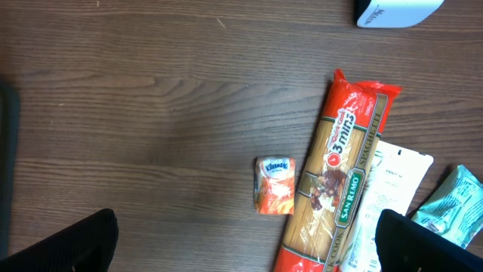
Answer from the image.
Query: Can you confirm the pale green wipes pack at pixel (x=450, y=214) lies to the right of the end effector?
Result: Yes
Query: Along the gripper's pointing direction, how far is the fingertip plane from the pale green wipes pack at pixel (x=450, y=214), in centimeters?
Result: About 17.9 cm, forward only.
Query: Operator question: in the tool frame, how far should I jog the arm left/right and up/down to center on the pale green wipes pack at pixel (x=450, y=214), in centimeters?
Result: It's 28.2 cm right and 16.7 cm down.
